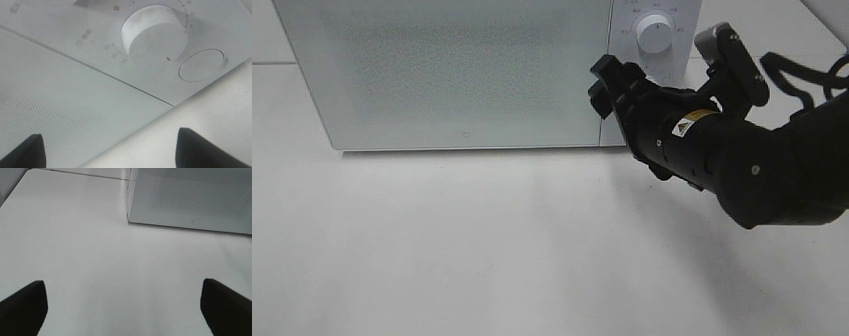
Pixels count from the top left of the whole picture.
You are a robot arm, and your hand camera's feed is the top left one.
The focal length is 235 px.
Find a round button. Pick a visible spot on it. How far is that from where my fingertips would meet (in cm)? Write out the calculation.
Where the fingertips would meet: pixel (105, 147), depth: about 12.0 cm
Round button: pixel (200, 64), depth: about 17.7 cm
Forward = object depth - fingertip depth = 17.7 - 12.0 = 5.7 cm
Right of the fingertips: about 7.1 cm
Down from the fingertips: about -4.8 cm
Straight-line distance = sqrt(forward^2 + right^2 + down^2) = sqrt(5.7^2 + 7.1^2 + (-4.8)^2) = 10.3 cm
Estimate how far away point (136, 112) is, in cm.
21.4
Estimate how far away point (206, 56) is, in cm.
17.2
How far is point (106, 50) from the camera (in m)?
0.153
